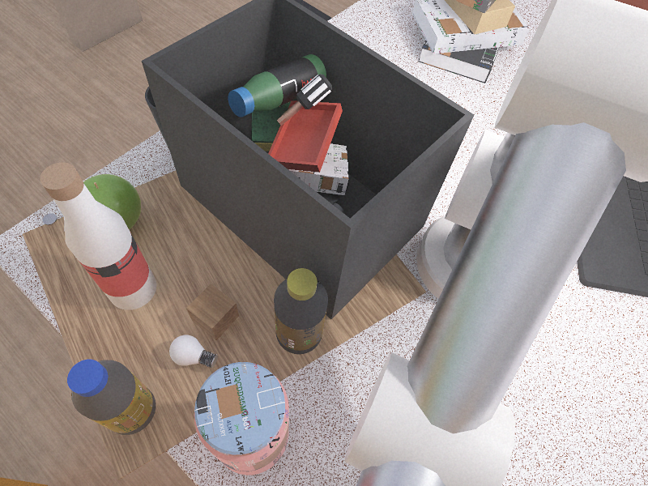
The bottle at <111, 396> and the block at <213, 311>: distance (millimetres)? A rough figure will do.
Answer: 153 millimetres
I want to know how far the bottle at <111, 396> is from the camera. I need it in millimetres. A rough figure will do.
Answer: 437 millimetres
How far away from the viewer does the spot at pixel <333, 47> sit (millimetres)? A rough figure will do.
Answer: 578 millimetres
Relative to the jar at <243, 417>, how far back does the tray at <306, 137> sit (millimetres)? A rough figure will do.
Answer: 163 millimetres
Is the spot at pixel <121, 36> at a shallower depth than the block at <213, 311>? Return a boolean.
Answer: false
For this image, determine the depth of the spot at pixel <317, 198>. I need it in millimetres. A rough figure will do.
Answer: 435 millimetres
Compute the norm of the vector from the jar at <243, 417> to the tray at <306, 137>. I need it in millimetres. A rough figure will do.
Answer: 319 millimetres
